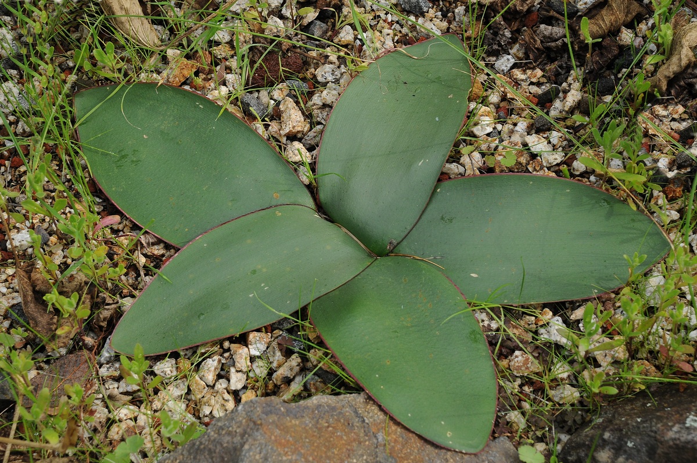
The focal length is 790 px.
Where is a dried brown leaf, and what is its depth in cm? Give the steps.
Pixel: (35, 306)
Edge pixels: (17, 268), (49, 336)
Size in pixels = sqrt((49 - 17)^2 + (336 - 268)^2) = 75 px
Physical size: about 4.9 cm
Depth = focal length * physical size / size in pixels = 790 * 4.9 / 75 = 51.6 cm
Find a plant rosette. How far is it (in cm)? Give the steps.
Pixel: (368, 240)
Edge pixels: (92, 173), (644, 269)
Size in pixels = sqrt((644 - 92)^2 + (269 - 173)^2) = 560 px
Physical size: about 37.7 cm
Depth = focal length * physical size / size in pixels = 790 * 37.7 / 560 = 53.2 cm
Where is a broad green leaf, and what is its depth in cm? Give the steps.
Pixel: (531, 237)
Edge pixels: (410, 233), (669, 246)
Size in pixels = sqrt((669 - 410)^2 + (246 - 233)^2) = 259 px
Physical size: about 17.4 cm
Depth = focal length * physical size / size in pixels = 790 * 17.4 / 259 = 53.1 cm
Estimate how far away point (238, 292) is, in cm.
50.8
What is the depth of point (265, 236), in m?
0.525
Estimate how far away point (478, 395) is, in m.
0.479
